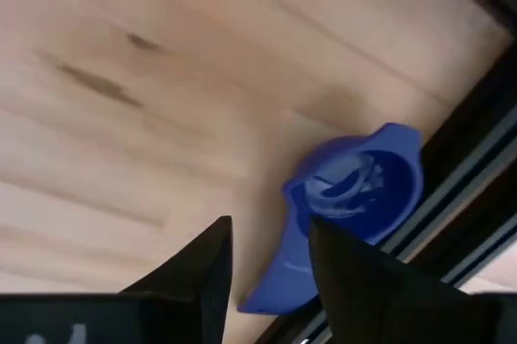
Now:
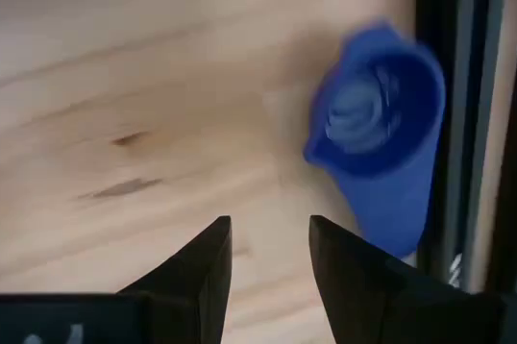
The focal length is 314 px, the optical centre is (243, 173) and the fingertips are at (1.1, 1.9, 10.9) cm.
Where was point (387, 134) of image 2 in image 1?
[347, 213]
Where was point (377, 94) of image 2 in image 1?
[358, 178]
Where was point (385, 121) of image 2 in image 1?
[352, 203]
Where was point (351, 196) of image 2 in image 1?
[285, 242]
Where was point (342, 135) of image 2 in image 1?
[313, 189]
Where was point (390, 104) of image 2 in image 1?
[363, 192]
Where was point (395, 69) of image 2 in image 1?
[386, 171]
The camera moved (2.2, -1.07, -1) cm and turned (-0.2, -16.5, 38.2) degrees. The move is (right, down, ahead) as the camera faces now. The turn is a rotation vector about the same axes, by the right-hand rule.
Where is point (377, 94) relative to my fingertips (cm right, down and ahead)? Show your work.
Same point in image 1: (358, 178)
Lens distortion: small
Without the rotation = (358, 178) rotated by (0.2, 16.5, -38.2) degrees = (442, 62)
Parallax in x = 442 - 377 = 65 px
Pixels from centre = 442 - 243 = 199 px
Depth = (focal length · move right - pixels from centre · move ahead) / parallax = (314 · 2.2 - 199 · (-1)) / 65 = (690.8 - (-199)) / 65 = 889.8 / 65 = 13.7 cm
Right of the camera = (x - centre x) · depth / focal length = (377 - 243) · 13.7 / 314 = 5.8 cm
Down from the camera = (y - centre y) · depth / focal length = (94 - 173) · 13.7 / 314 = -3.4 cm
From the fingertips = (right, down, depth) - fingertips = (5.8, -3.4, 13.7) - (1.1, 1.9, 10.9) = (4.7, -5.3, 2.8) cm
Is that point where the fingertips would close? no
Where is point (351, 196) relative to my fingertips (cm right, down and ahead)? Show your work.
Same point in image 1: (285, 242)
Lens distortion: small
Without the rotation = (285, 242) rotated by (0.2, 16.5, -38.2) degrees = (415, 172)
Parallax in x = 415 - 351 = 64 px
Pixels from centre = 415 - 243 = 172 px
Depth = (focal length · move right - pixels from centre · move ahead) / parallax = (314 · 2.2 - 172 · (-1)) / 64 = (690.8 - (-172)) / 64 = 862.8 / 64 = 13.5 cm
Right of the camera = (x - centre x) · depth / focal length = (351 - 243) · 13.5 / 314 = 4.6 cm
Down from the camera = (y - centre y) · depth / focal length = (196 - 173) · 13.5 / 314 = 1.0 cm
From the fingertips = (right, down, depth) - fingertips = (4.6, 1.0, 13.5) - (1.1, 1.9, 10.9) = (3.5, -0.9, 2.6) cm
Is that point where the fingertips would close? no
